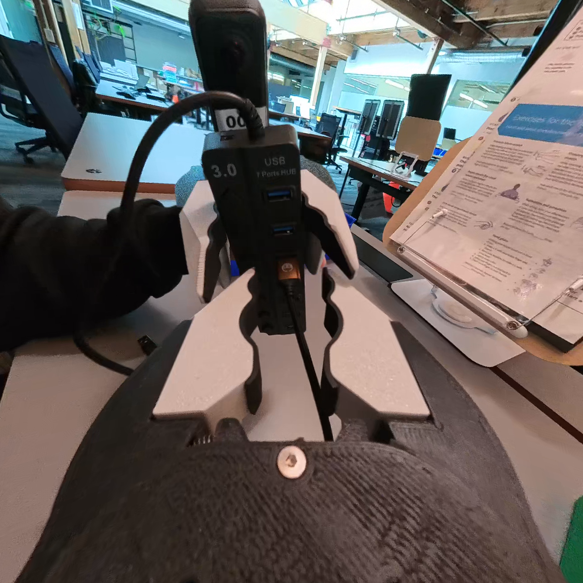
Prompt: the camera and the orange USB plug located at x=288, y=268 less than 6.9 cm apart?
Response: no

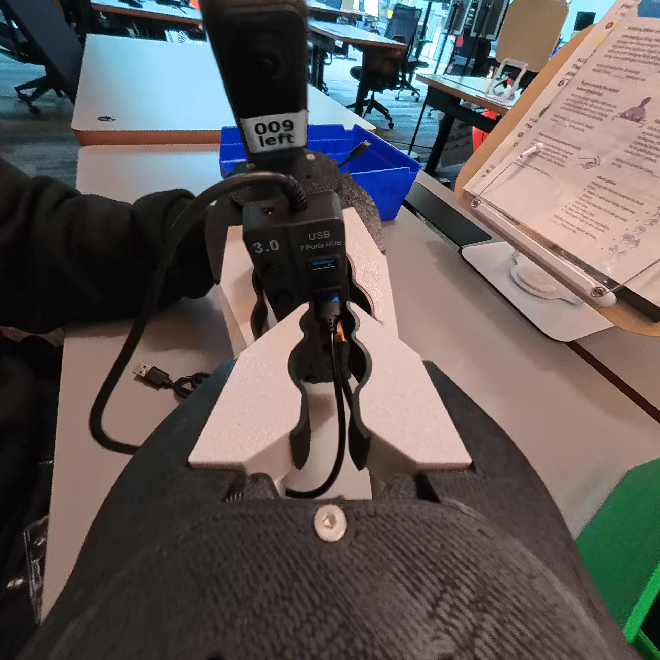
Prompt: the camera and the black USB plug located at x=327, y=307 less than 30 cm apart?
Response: yes

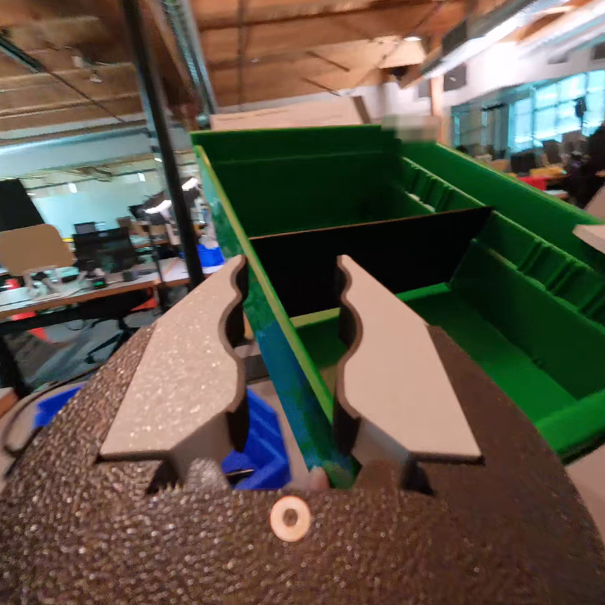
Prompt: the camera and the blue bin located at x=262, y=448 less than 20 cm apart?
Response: no

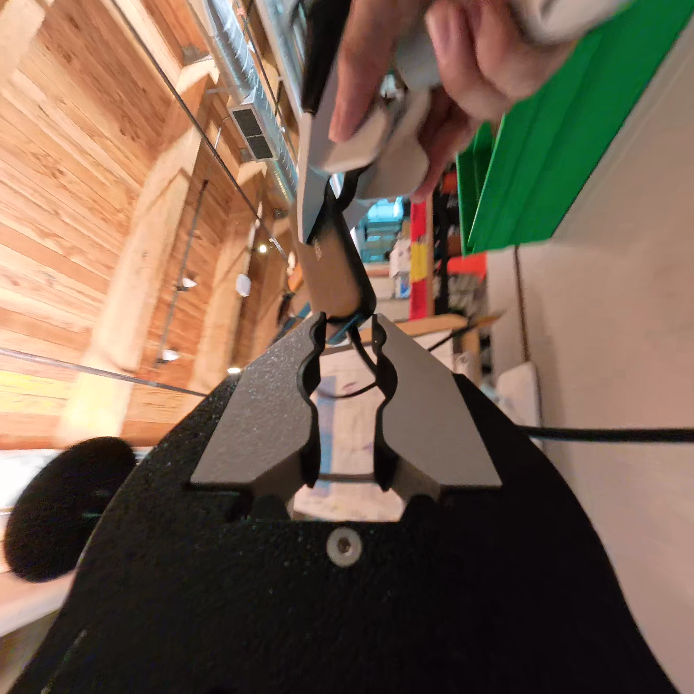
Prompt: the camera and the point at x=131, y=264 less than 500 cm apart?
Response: yes

